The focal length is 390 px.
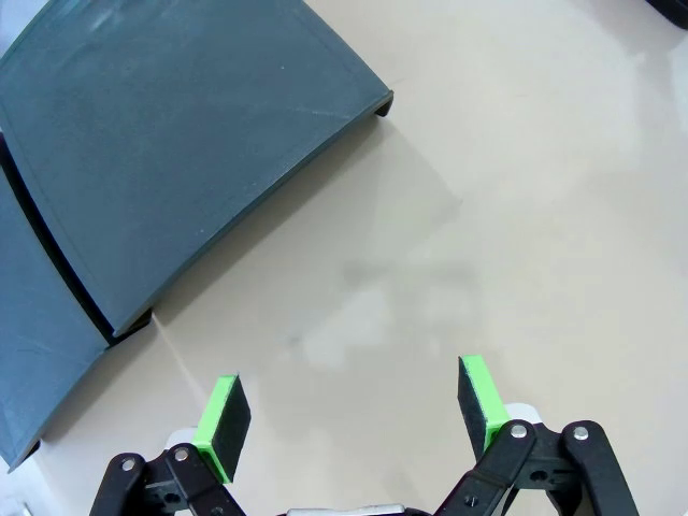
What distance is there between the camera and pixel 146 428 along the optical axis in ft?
0.858

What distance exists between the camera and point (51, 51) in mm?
188

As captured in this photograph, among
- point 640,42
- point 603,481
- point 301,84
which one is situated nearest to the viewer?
point 603,481

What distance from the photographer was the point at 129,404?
0.266m

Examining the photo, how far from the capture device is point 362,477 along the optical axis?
0.234m

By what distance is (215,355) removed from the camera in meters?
0.258

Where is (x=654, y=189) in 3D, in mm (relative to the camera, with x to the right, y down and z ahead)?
(223, -54, 219)

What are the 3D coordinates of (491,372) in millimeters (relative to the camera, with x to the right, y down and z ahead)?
(90, 68, 228)

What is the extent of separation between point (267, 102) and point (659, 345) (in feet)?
0.983

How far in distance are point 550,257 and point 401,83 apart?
0.516 feet

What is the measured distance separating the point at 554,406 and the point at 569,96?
21.8cm

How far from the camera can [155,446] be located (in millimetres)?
259

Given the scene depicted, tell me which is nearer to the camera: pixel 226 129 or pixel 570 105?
pixel 226 129

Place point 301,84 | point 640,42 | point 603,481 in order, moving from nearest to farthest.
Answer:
1. point 603,481
2. point 301,84
3. point 640,42

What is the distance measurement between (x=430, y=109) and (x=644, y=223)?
0.571ft

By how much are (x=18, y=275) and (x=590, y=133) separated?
1.363 feet

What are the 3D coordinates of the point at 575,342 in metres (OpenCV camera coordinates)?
(0.148, 0.051, 0.221)

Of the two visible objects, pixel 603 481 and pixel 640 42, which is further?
pixel 640 42

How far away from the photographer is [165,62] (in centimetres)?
19.1

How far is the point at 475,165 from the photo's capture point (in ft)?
0.795

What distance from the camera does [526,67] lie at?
0.243m

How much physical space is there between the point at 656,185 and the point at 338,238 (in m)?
0.238

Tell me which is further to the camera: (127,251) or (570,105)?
(570,105)
